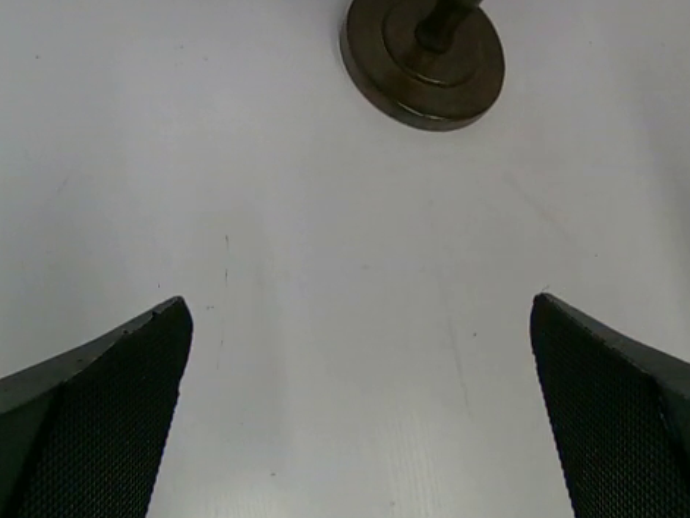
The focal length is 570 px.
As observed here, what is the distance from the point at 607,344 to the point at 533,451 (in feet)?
1.139

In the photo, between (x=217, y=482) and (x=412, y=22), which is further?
(x=412, y=22)

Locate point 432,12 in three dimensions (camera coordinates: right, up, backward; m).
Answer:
(0.070, 0.202, -0.458)

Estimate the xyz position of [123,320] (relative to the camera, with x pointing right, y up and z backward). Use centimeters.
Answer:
(-14.2, -3.9, -36.7)

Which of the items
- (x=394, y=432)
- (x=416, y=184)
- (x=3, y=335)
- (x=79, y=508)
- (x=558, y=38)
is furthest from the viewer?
(x=558, y=38)

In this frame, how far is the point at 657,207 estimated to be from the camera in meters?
0.530

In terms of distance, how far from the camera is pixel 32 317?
1.157 ft

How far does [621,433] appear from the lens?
0.326 ft

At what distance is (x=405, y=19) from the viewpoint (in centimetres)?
48.0

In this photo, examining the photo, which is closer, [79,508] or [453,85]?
[79,508]

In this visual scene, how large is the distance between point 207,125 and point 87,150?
0.278ft

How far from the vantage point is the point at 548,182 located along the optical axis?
501 millimetres

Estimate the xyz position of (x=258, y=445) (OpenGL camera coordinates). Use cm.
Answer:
(-5.6, -11.8, -36.8)

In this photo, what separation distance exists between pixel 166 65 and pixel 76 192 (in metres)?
0.121

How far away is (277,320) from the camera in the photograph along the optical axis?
1.298ft

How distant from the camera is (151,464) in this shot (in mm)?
127

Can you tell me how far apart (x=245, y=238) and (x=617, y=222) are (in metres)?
0.335

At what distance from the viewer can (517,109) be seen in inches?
20.39

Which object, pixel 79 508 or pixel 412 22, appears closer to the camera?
pixel 79 508

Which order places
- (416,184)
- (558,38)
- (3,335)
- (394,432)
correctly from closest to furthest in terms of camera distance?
(3,335), (394,432), (416,184), (558,38)

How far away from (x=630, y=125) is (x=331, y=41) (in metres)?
0.309

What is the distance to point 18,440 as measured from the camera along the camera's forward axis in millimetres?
79

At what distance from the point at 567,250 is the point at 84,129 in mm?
391
